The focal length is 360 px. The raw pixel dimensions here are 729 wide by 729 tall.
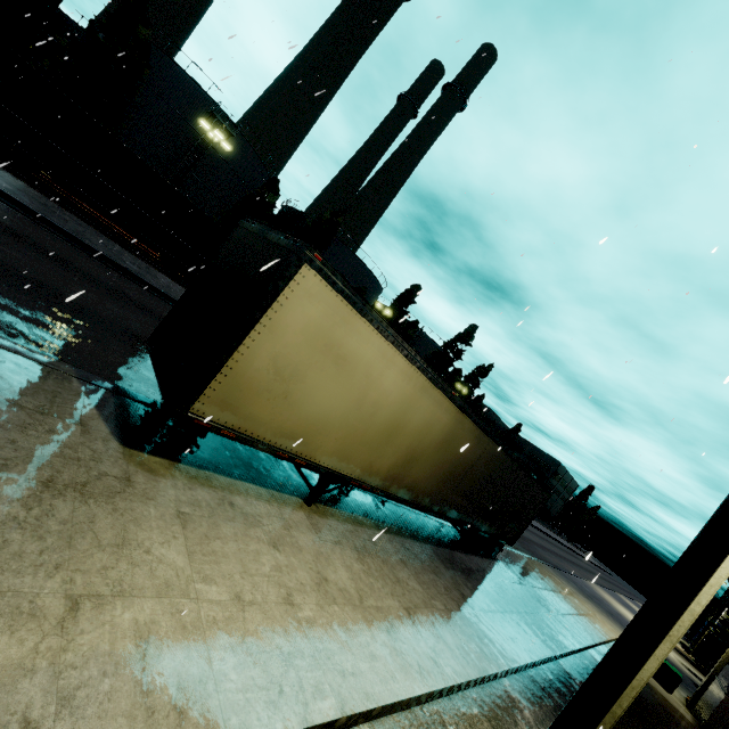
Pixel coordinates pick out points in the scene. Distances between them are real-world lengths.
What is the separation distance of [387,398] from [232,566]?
3688mm

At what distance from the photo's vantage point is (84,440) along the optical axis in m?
4.50

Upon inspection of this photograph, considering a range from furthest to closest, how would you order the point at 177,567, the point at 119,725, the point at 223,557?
the point at 223,557 > the point at 177,567 > the point at 119,725

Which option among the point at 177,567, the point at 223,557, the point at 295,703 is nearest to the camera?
the point at 295,703

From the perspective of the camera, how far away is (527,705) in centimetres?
676

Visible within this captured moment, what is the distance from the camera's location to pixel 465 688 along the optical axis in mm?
5789

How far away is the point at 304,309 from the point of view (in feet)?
16.7

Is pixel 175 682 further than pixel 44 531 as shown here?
No

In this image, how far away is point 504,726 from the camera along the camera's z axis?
5691mm

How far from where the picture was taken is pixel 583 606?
1998 centimetres

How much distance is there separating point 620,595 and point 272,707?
67206mm

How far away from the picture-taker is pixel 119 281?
44.6 feet

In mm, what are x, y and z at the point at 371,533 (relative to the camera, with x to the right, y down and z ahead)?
(167, 3818, 8227)

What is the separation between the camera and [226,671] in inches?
125

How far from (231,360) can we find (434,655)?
543 cm

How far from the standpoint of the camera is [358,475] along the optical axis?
24.2ft

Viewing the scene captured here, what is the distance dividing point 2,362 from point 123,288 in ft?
32.0

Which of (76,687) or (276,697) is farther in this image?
(276,697)

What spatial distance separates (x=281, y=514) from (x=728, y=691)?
57.2 ft

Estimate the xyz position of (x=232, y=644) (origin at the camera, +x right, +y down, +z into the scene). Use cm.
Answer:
(-125, 265, 345)

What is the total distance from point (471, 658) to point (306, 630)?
383 centimetres

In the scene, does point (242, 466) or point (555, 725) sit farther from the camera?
point (242, 466)

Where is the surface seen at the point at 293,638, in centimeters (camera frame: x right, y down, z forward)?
(-78, 302, 402)
